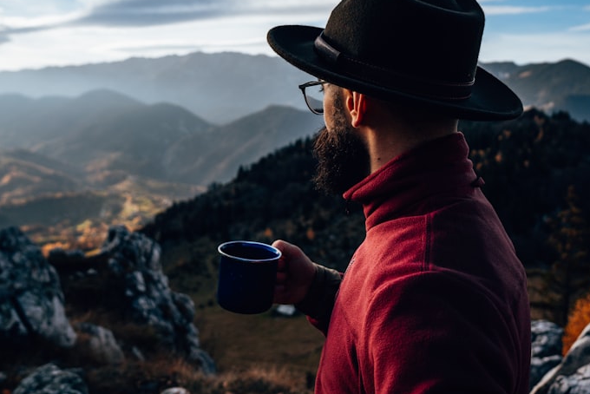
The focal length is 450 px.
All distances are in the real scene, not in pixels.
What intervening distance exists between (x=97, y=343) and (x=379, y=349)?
13703mm

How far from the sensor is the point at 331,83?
224cm

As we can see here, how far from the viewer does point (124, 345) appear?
15673 millimetres

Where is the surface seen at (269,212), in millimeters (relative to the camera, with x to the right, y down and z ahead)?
(-3209, 1893, 60172)

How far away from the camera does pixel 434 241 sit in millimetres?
1726

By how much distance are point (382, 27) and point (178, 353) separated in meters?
17.7

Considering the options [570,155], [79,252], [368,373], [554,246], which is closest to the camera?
[368,373]

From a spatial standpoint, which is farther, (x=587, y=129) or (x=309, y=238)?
(x=587, y=129)

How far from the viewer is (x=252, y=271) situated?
2791mm

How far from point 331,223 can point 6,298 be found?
39296mm

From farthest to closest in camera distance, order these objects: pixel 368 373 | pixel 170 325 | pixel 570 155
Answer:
1. pixel 570 155
2. pixel 170 325
3. pixel 368 373

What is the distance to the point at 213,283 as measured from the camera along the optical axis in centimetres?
4372

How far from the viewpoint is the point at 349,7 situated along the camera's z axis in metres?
2.09

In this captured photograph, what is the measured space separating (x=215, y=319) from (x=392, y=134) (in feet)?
107

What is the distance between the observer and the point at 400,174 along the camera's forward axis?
1.97 metres

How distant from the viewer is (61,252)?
23041mm

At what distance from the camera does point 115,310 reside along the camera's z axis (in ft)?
62.0

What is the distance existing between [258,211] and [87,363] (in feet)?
163

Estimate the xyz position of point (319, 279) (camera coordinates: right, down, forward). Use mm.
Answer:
(182, 572, 3172)

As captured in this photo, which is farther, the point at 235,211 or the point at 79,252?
the point at 235,211

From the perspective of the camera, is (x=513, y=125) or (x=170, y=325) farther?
(x=513, y=125)

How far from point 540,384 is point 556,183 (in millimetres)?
52798

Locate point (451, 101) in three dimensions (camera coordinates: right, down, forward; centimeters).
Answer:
(72, -43, 196)
